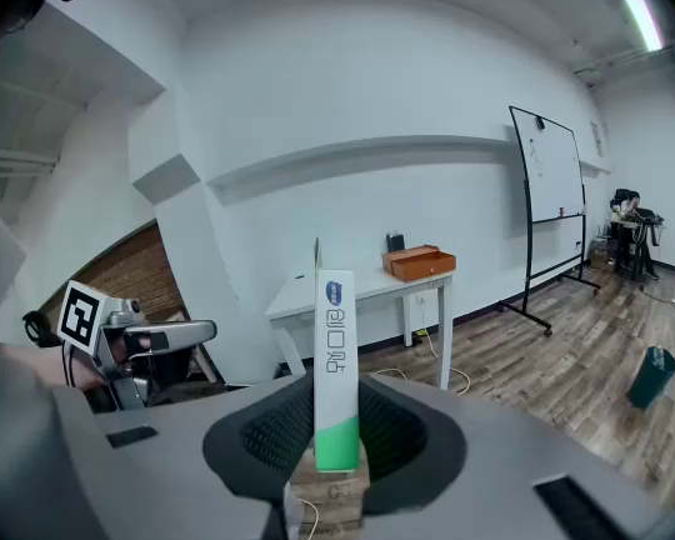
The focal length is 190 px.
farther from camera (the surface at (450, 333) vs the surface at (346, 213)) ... The surface at (346, 213).
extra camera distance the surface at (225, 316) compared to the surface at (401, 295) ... 0.354 m.
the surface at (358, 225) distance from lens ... 1.300 m.
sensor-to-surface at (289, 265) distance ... 1.297 m.
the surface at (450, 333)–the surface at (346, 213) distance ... 0.975 m.
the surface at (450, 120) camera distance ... 1.053 m.
